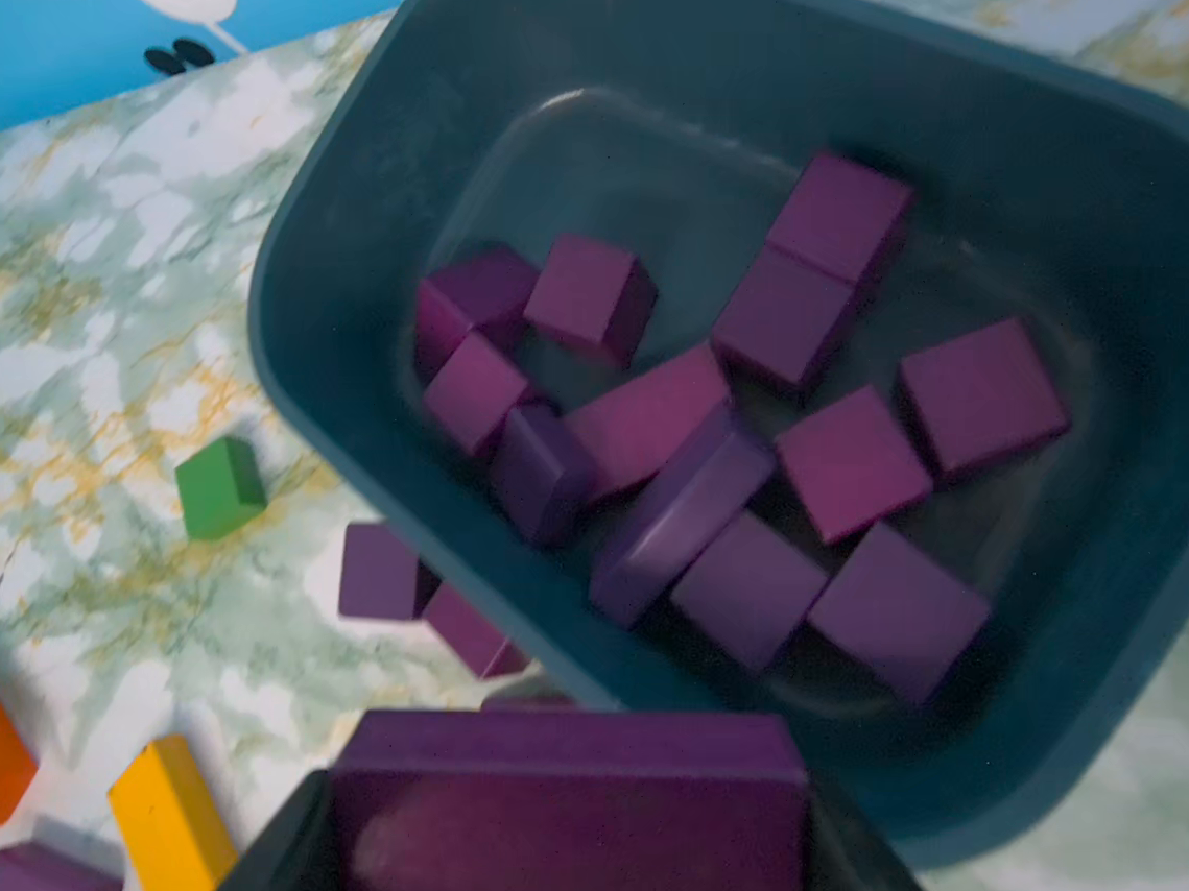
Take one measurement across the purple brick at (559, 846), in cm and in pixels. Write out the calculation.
Physical size ≈ 5.5 cm
Opposite edges: (338, 840), (802, 854)
Size in the image = √((802 − 338)² + (854 − 840)²) = 464 px
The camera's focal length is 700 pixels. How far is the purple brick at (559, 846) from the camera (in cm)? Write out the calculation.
Depth = focal length × physical size / size in the image = 700 × 5.5 / 464 = 8.3 cm
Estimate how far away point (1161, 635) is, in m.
0.12
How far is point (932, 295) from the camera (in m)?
0.21
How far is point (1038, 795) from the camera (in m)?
0.13
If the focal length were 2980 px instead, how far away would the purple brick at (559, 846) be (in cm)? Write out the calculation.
Depth = focal length × physical size / size in the image = 2980 × 5.5 / 464 = 35.3 cm
